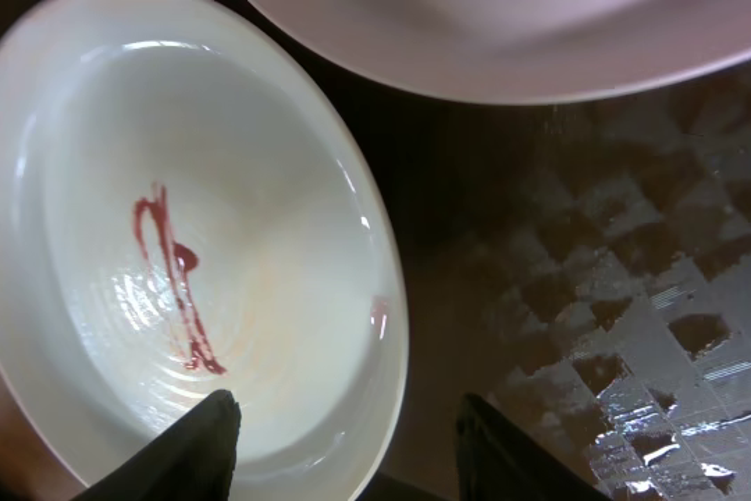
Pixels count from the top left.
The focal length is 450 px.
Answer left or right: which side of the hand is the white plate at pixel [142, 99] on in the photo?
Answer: left
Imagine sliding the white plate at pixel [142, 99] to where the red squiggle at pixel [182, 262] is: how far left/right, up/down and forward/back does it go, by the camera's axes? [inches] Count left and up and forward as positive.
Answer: [-0.4, -2.1, 0.4]
